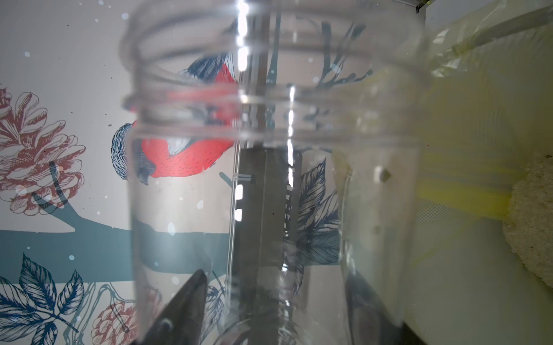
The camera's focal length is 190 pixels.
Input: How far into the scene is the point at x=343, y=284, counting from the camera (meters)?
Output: 0.220 meters.
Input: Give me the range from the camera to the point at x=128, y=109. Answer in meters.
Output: 0.386 meters.
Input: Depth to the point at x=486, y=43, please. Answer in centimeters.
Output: 12.5 centimeters.
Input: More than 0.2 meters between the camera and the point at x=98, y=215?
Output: Yes.
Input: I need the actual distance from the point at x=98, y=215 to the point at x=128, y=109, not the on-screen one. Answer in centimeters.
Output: 20.4 centimeters.
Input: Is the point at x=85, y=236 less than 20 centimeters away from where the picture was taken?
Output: No.
